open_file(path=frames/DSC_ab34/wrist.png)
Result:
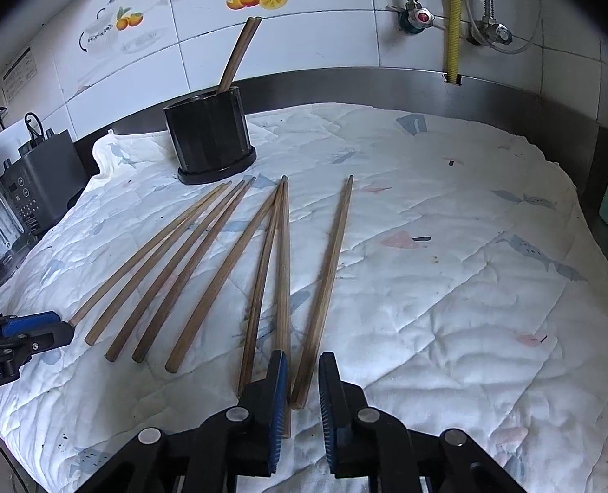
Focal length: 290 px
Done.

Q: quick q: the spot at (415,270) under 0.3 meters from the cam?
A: yes
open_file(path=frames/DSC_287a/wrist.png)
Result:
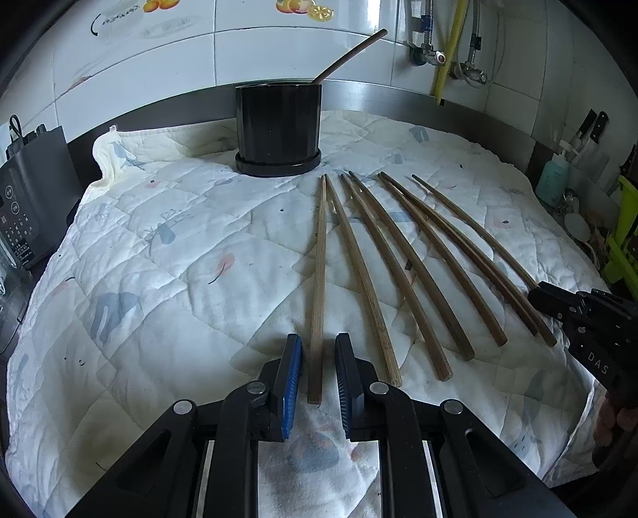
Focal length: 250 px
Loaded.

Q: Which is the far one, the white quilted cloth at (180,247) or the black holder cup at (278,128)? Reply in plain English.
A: Looking at the white quilted cloth at (180,247) and the black holder cup at (278,128), the one further back is the black holder cup.
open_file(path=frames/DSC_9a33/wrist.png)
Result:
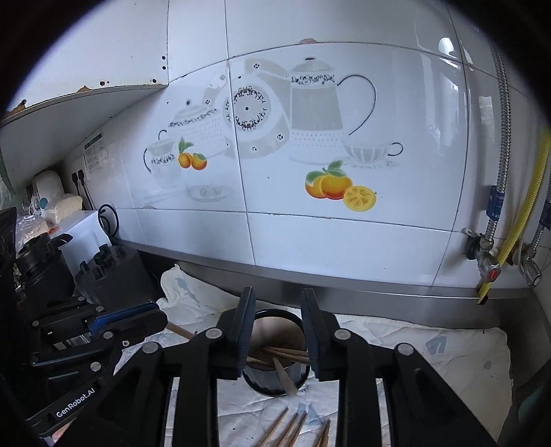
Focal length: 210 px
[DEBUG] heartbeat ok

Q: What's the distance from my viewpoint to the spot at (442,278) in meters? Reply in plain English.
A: The scene depth at the spot at (442,278) is 0.274 meters.
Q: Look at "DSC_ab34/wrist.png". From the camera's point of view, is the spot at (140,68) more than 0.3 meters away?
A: yes
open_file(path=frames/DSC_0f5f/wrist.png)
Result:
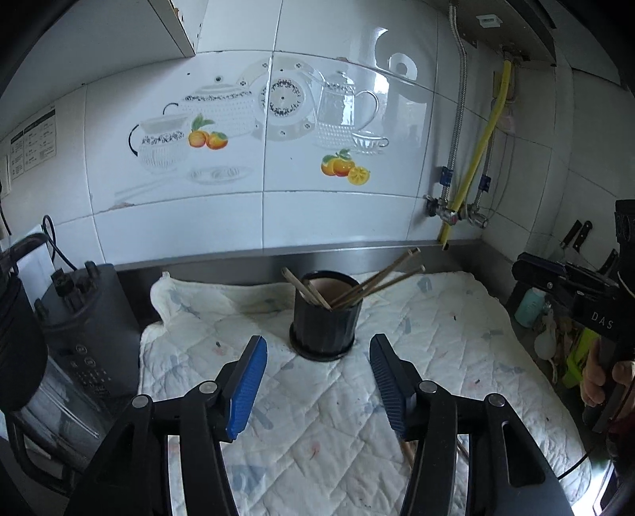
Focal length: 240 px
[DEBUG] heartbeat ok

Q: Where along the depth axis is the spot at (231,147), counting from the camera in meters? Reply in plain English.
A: The distance between the lens and the spot at (231,147) is 0.327 meters.
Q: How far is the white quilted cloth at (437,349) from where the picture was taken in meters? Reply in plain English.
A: From the lens, the white quilted cloth at (437,349) is about 0.412 meters away.
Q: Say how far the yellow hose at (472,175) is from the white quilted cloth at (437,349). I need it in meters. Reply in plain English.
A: distance from the yellow hose at (472,175) to the white quilted cloth at (437,349) is roughly 0.397 meters
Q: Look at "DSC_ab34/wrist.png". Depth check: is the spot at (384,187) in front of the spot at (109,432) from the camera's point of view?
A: no
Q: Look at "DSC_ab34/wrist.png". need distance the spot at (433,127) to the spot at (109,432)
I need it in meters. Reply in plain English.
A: Straight-line distance, the spot at (433,127) to the spot at (109,432): 0.496 meters.
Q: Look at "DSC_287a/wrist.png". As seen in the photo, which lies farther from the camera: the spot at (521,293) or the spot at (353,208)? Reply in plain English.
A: Checking the spot at (521,293) against the spot at (353,208), the farther from the camera turns out to be the spot at (353,208).
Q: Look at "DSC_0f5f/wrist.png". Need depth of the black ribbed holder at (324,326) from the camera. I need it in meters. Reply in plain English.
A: The black ribbed holder at (324,326) is at a depth of 0.343 meters.
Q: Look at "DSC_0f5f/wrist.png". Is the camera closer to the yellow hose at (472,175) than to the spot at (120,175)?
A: no
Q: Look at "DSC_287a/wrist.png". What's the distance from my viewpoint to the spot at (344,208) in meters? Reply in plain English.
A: Measured from the camera, the spot at (344,208) is 0.220 meters away.
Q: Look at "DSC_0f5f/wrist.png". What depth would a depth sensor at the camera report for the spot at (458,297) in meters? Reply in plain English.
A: The distance between the lens and the spot at (458,297) is 0.543 meters.
